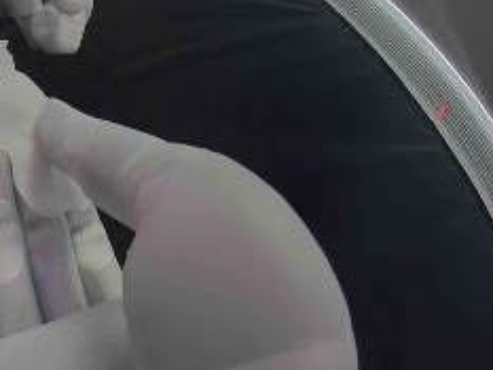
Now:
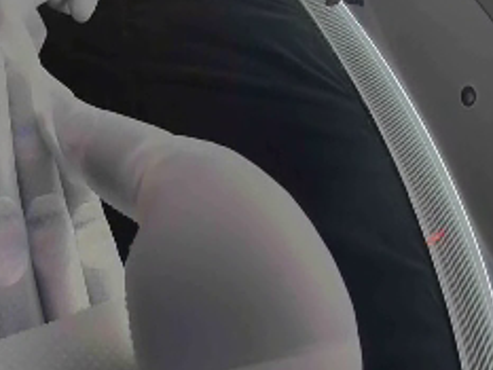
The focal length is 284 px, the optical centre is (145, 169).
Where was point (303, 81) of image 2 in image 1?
[273, 18]
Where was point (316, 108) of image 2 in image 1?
[292, 39]
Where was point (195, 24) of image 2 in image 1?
[154, 8]
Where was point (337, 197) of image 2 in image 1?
[335, 117]
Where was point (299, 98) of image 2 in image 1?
[273, 36]
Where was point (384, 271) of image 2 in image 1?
[399, 169]
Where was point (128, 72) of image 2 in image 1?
[103, 85]
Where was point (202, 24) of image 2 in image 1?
[160, 6]
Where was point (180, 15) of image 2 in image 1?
[138, 6]
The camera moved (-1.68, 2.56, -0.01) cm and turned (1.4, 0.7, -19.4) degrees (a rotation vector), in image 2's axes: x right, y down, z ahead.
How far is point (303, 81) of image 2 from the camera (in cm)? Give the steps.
Same point in image 1: (273, 18)
Lens distortion: too large to triangulate
Estimated depth ≈ 130.7 cm
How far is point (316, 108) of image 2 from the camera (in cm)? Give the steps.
Same point in image 1: (292, 39)
Lens distortion: too large to triangulate
Estimated depth ≈ 123.4 cm
